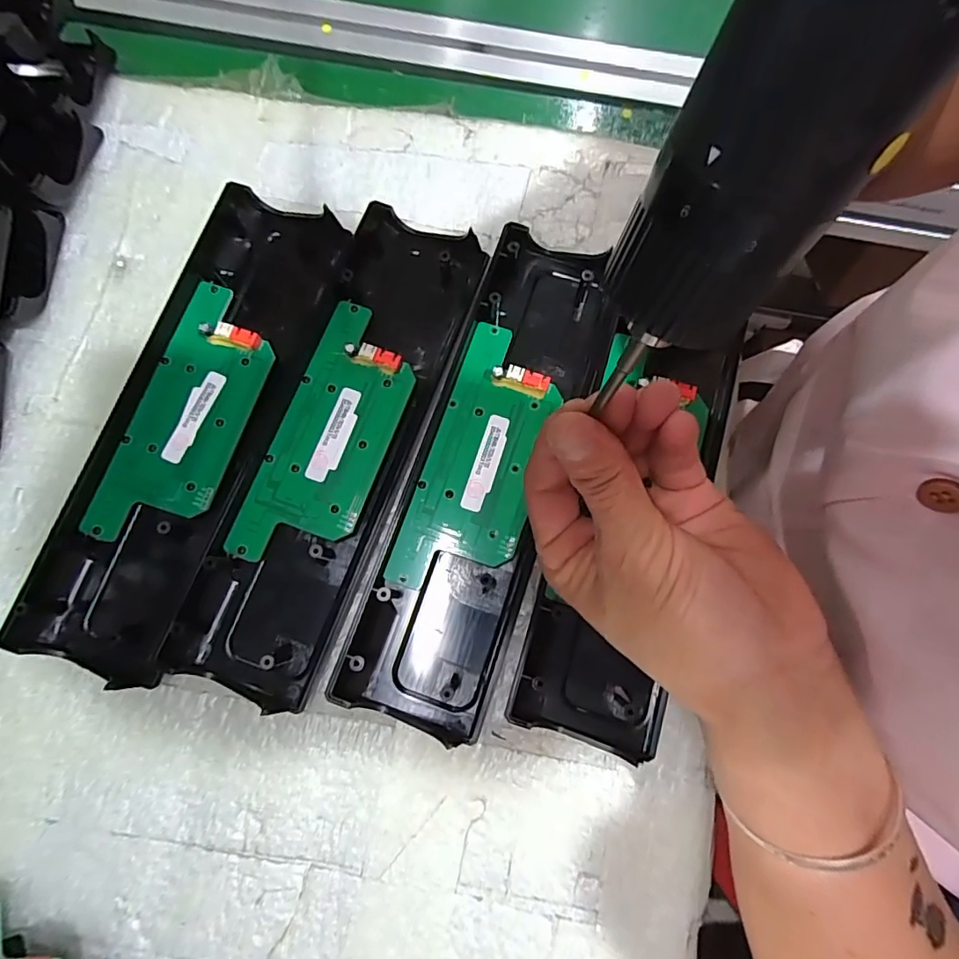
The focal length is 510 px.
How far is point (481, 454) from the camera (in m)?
0.240
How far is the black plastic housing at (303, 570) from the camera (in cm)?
25.0
